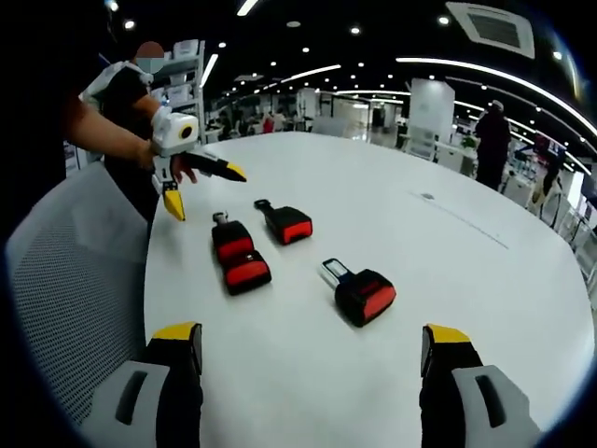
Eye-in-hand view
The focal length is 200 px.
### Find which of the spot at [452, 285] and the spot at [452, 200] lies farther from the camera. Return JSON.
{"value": "spot at [452, 200]"}

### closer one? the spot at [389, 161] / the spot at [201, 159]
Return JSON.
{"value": "spot at [201, 159]"}

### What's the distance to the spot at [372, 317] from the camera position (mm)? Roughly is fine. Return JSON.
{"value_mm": 173}

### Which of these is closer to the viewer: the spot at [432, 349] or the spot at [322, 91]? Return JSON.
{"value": "spot at [432, 349]"}

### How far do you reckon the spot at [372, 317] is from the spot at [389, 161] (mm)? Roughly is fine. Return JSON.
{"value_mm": 762}

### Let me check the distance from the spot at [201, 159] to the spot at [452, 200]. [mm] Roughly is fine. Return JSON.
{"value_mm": 620}

